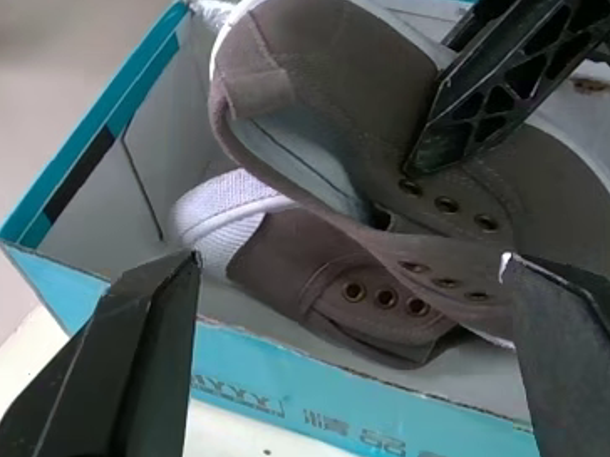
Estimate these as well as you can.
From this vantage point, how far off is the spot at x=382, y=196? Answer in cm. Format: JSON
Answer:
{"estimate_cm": 20.1}
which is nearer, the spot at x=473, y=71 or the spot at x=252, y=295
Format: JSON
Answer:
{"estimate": "spot at x=473, y=71"}
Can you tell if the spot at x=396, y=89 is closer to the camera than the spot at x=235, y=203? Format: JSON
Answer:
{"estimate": true}
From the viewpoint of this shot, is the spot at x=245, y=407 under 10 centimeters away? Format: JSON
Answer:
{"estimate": false}
